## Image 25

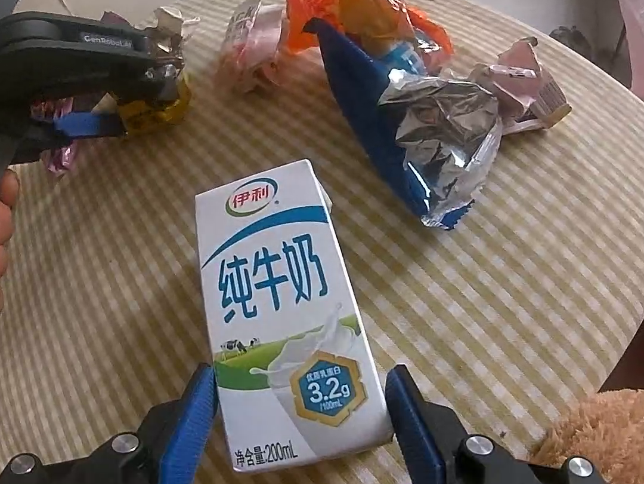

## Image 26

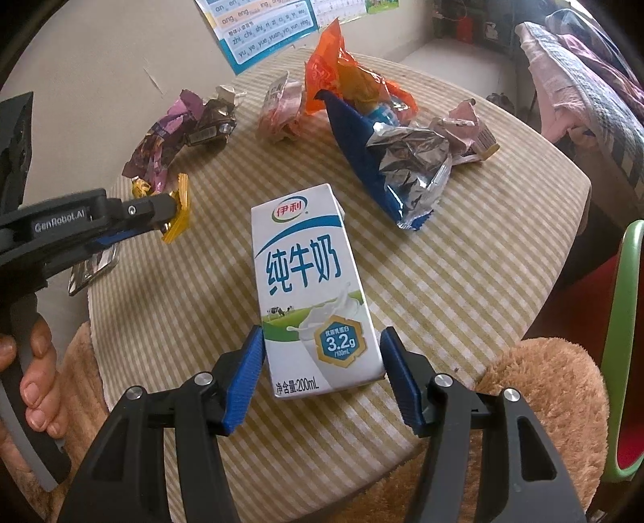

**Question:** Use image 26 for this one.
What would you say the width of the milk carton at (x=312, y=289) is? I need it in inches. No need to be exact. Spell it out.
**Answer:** Two inches.

